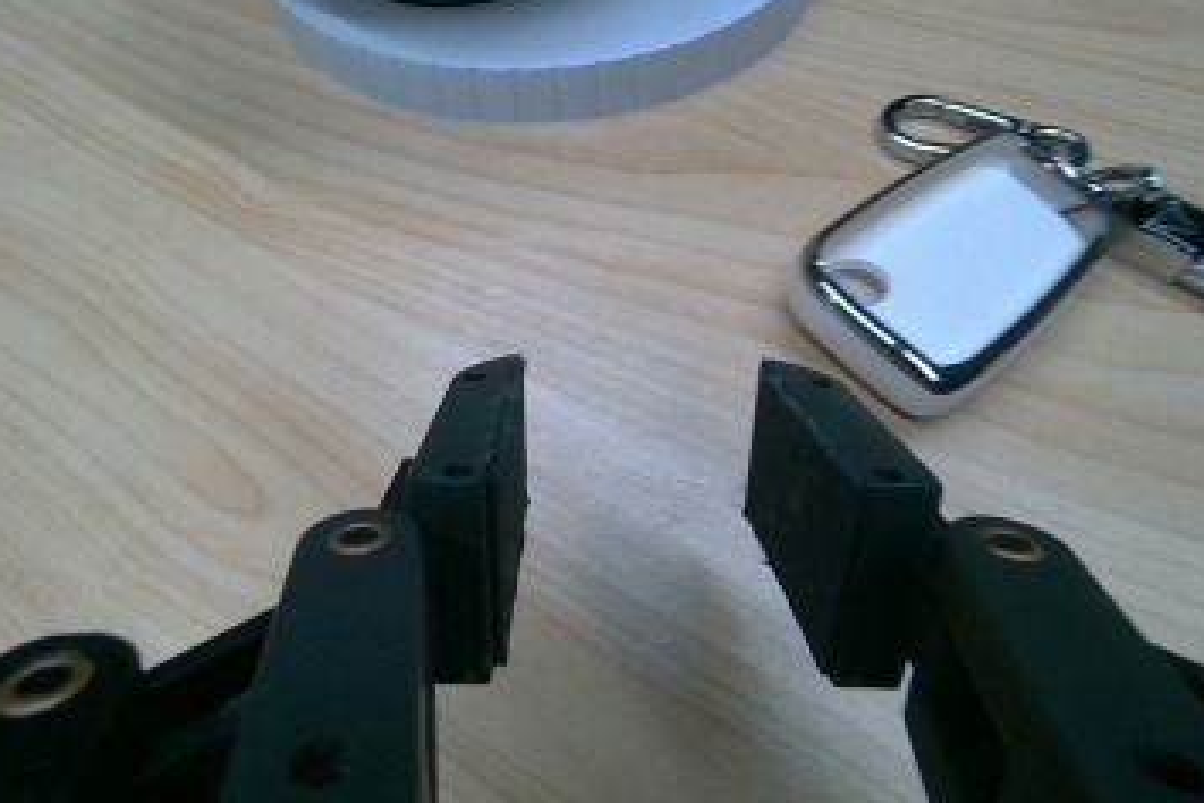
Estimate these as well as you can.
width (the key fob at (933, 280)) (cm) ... 4.0
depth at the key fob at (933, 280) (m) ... 0.142
